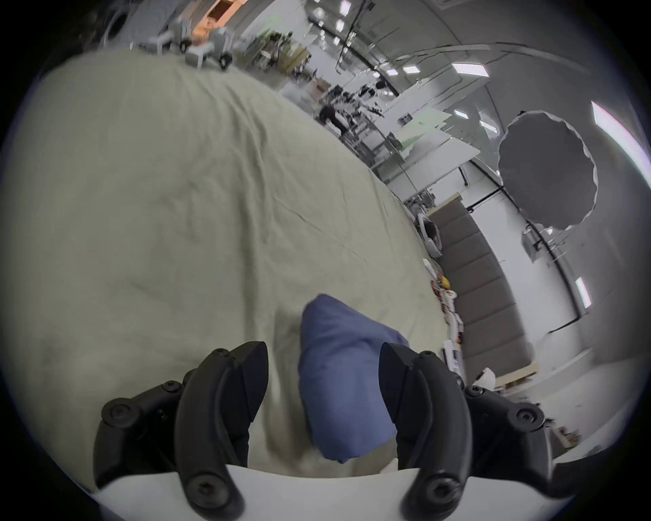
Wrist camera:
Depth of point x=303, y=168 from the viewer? 0.38 m
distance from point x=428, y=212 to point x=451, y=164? 1.89 m
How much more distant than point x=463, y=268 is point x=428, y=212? 0.35 m
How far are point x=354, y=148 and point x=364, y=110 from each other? 0.89 m
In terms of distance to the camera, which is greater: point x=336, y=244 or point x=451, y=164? point x=451, y=164
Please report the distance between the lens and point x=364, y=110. 3.10 m
